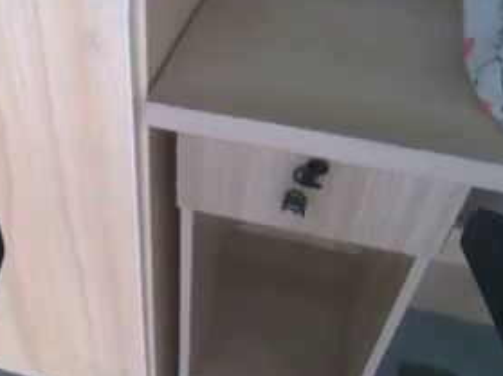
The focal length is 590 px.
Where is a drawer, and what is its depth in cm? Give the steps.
Location: (381, 209)
Edge pixels: (180, 170), (452, 222)
Span in the image = sqrt((452 - 180)^2 + (222 - 170)^2) = 277 px
Actual span ≈ 28.1 cm
Depth = focal length * actual span / span in the image = 590 * 28.1 / 277 = 59.9 cm
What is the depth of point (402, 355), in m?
1.14
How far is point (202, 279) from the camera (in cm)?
87.8
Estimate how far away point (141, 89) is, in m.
0.57
